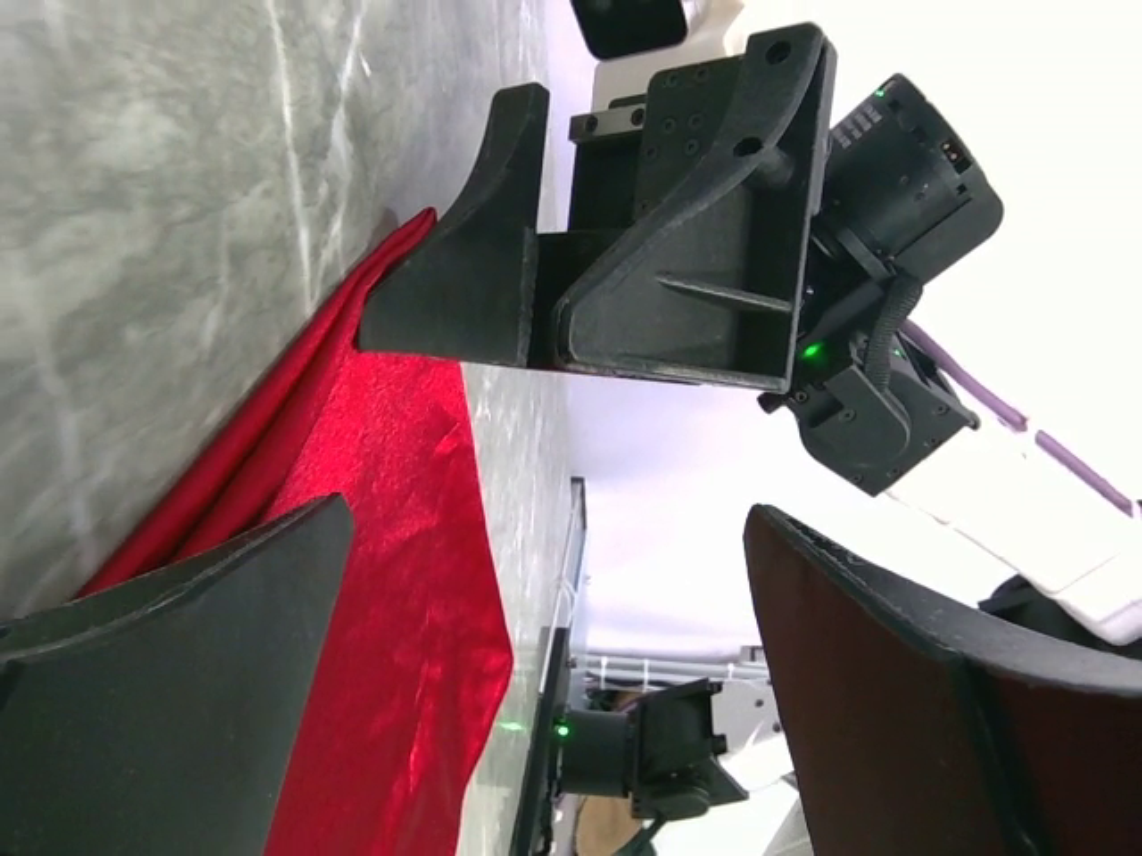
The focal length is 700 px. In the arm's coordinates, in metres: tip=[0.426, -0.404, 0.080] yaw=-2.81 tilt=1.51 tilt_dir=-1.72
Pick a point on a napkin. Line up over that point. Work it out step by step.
Napkin: at (384, 537)
Where the gripper would land: (269, 514)
Offset right in the image ≈ 0.073 m
Offset up in the image ≈ -0.001 m
Image right, in the arm's axes = (cos(yaw), sin(yaw)) = (cos(-2.81), sin(-2.81)) = (-0.946, -0.326)
Image up, in the arm's axes = (-sin(yaw), cos(yaw)) = (0.326, -0.946)
Move = offset right × image right + offset up × image up = 0.073 × (-0.946, -0.326) + (-0.001) × (0.326, -0.946) = (-0.069, -0.023) m
Goal = tip + move = (0.426, -0.404) + (-0.069, -0.023) = (0.357, -0.427) m
Distance to move = √((-0.069)² + (-0.023)²) = 0.073 m
Already lined up (within 0.02 m)? 0.073 ≥ 0.02, so no
